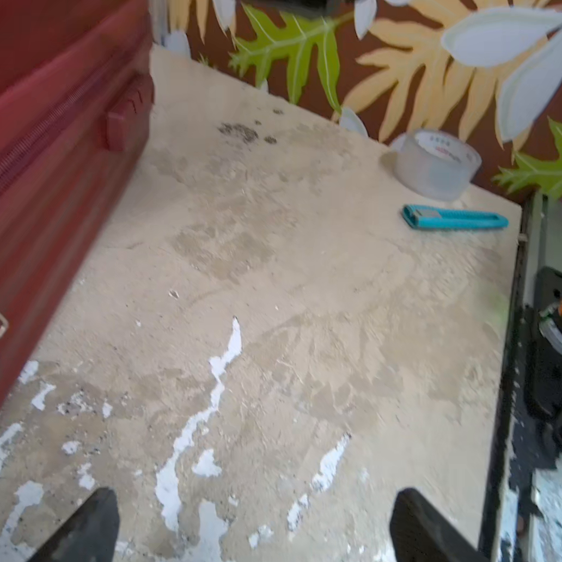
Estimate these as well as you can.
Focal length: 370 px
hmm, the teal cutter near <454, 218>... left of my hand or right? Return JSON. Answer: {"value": "right"}
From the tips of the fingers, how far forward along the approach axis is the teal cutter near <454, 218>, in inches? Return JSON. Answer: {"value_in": 14.3}
